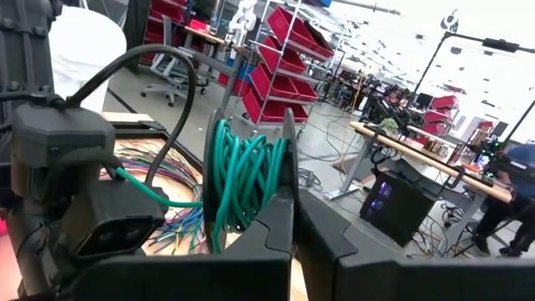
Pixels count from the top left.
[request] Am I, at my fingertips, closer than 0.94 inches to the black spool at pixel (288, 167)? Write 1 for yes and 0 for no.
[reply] 1
